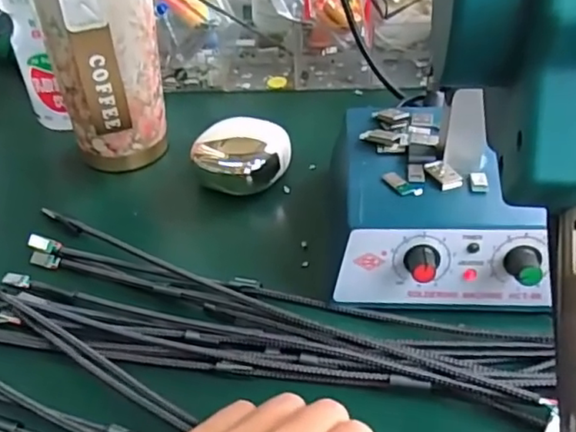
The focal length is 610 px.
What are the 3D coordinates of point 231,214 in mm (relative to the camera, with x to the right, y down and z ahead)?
(-39, -1, 425)

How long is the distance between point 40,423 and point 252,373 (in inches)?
3.89

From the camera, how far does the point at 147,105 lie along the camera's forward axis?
0.42 meters

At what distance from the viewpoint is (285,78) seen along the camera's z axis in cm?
53.2

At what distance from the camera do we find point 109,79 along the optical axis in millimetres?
376

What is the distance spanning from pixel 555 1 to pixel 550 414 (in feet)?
0.62

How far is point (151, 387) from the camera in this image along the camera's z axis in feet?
0.93

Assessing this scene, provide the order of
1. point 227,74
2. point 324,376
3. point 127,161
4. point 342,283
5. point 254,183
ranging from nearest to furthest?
1. point 324,376
2. point 342,283
3. point 254,183
4. point 127,161
5. point 227,74

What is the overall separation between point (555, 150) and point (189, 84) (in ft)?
1.42

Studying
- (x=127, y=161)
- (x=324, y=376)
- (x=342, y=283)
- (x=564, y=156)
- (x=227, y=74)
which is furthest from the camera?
(x=227, y=74)

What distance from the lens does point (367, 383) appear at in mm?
280

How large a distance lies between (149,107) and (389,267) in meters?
0.21

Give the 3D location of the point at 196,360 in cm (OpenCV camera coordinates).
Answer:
(-4.5, 7.1, 29.6)

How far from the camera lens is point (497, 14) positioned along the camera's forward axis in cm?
13.8

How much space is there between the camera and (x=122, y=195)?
1.494ft

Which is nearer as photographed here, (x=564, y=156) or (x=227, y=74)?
(x=564, y=156)

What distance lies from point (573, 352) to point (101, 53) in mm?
317

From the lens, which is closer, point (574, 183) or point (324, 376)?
point (574, 183)

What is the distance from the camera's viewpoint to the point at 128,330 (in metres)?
0.31

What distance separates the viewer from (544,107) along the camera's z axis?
5.41 inches

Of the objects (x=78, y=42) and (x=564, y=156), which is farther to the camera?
(x=78, y=42)

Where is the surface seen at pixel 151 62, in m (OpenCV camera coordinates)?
(-0.093, -0.104, 0.408)

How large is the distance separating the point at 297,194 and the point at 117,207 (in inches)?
5.51
